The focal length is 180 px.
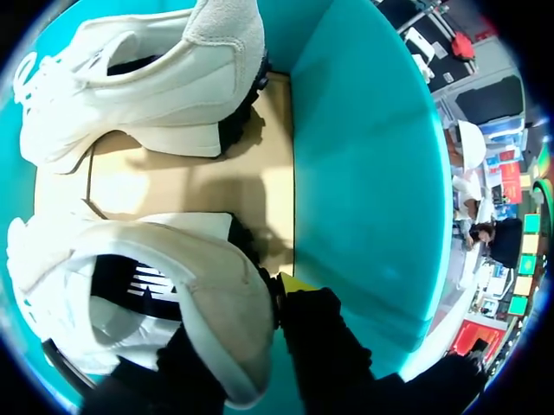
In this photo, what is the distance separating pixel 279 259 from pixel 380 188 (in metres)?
0.115

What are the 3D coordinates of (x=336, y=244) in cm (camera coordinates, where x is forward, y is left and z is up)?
(10.3, -3.9, -2.2)

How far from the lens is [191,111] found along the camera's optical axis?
0.088m

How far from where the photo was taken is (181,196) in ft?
0.466

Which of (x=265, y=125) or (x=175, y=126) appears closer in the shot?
(x=175, y=126)

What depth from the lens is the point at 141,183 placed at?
13.2 centimetres

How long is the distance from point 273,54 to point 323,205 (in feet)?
0.509

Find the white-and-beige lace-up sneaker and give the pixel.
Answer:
(164, 277)

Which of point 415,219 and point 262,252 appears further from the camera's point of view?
point 262,252

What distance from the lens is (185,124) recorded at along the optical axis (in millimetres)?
99

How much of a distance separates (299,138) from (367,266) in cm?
12.0

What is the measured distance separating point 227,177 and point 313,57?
13.1 cm

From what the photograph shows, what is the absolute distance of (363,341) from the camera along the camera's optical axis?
0.222 feet

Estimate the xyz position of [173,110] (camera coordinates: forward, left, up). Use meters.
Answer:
(0.081, 0.054, 0.054)

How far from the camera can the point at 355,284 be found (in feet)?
0.273

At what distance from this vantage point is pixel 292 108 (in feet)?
0.552

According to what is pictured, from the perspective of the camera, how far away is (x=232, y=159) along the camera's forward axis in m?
0.154

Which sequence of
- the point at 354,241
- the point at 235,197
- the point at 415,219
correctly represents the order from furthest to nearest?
the point at 235,197 > the point at 354,241 > the point at 415,219
